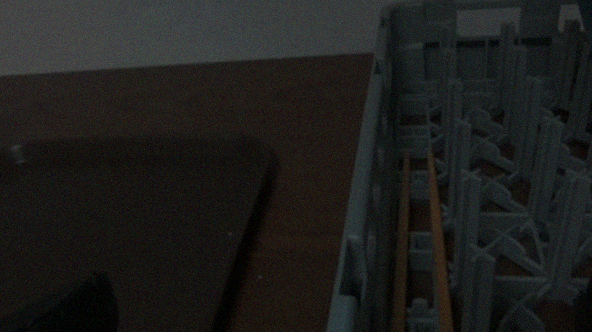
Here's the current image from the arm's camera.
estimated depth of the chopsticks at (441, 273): 0.27 m.
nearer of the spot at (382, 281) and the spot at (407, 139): The spot at (382, 281).
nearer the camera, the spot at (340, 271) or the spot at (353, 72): The spot at (340, 271).
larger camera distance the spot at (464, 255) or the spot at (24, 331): The spot at (464, 255).
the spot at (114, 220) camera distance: 0.39 m.
